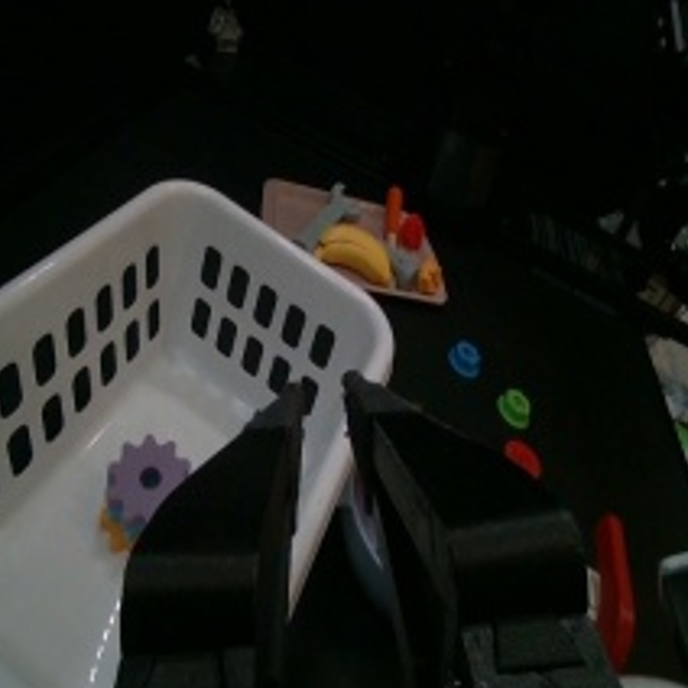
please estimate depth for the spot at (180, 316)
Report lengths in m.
approx. 0.426 m
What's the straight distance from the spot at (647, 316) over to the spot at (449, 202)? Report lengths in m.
approx. 0.312 m
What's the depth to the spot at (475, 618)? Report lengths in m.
approx. 0.072 m
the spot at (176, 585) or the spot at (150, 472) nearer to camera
the spot at (176, 585)
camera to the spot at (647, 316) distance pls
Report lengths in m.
approx. 0.748 m
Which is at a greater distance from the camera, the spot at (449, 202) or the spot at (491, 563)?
the spot at (449, 202)
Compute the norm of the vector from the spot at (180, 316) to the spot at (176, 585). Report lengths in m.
approx. 0.377 m
